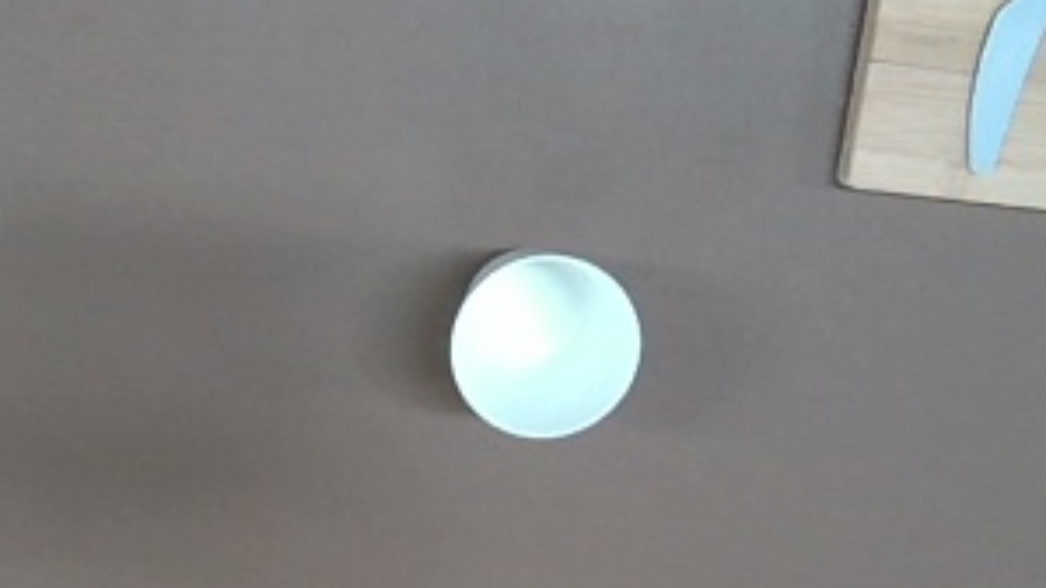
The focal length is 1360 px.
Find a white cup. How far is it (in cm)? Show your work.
Position in the image: (547, 337)
Opposite edges: (453, 344), (638, 344)
Size in pixels = 638 - 453 = 185 px
Actual size ≈ 7.8 cm
Depth = focal length · actual size / size in pixels = 1360 · 7.8 / 185 = 57.3 cm
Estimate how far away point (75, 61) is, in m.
0.605
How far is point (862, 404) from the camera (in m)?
0.636
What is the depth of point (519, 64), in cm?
60.2
